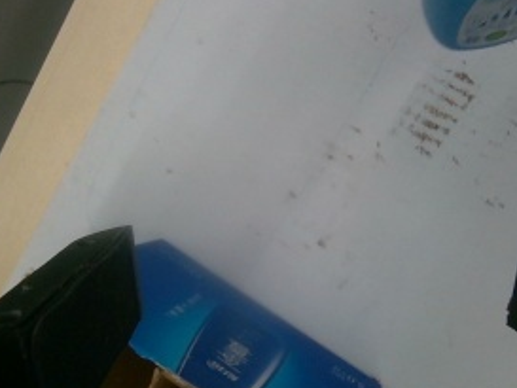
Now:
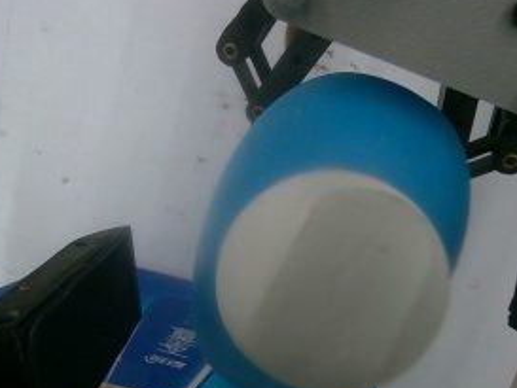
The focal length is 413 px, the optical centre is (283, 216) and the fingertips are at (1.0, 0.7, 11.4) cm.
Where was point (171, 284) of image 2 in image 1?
[229, 296]
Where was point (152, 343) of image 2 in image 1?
[213, 350]
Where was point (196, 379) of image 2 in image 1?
out of view
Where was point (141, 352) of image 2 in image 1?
[205, 356]
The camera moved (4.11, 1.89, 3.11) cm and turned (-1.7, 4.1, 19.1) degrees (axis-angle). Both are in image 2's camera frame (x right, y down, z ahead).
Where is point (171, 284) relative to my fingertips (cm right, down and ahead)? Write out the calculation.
In image 1: (229, 296)
Lens distortion: small
Without the rotation = (229, 296) rotated by (1.7, -4.1, -19.1) degrees = (227, 302)
Shift in x = 227 − 171 = 56 px
Pixels from centre = 227 − 283 = -56 px
Depth = (focal length × move right − pixels from centre × move ahead) / shift = (413 × 4.11 − (-56) × 3.11) / 56 = (1697.43 − (-174.16)) / 56 = 1871.59 / 56 = 33.4 cm
Right of the camera = (x − centre x) × depth / focal length = (171 − 283) × 33.4 / 413 = -9.1 cm
Down from the camera = (y − centre y) × depth / focal length = (284 − 216) × 33.4 / 413 = 5.5 cm
From the fingertips = (right, down, depth) − fingertips = (-9.1, 5.5, 33.4) − (1.0, 0.7, 11.4) = (-10.1, 4.8, 22.0) cm
Between the fingers? no
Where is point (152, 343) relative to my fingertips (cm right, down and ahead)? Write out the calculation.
In image 1: (213, 350)
Lens distortion: small
Without the rotation = (213, 350) rotated by (1.7, -4.1, -19.1) degrees = (230, 358)
Shift in x = 230 − 152 = 78 px
Pixels from centre = 230 − 283 = -53 px
Depth = (focal length × move right − pixels from centre × move ahead) / shift = (413 × 4.11 − (-53) × 3.11) / 78 = (1697.43 − (-164.83)) / 78 = 1862.26 / 78 = 23.9 cm
Right of the camera = (x − centre x) × depth / focal length = (152 − 283) × 23.9 / 413 = -7.6 cm
Down from the camera = (y − centre y) × depth / focal length = (343 − 216) × 23.9 / 413 = 7.3 cm
From the fingertips = (right, down, depth) − fingertips = (-7.6, 7.3, 23.9) − (1.0, 0.7, 11.4) = (-8.6, 6.6, 12.5) cm
Between the fingers? no
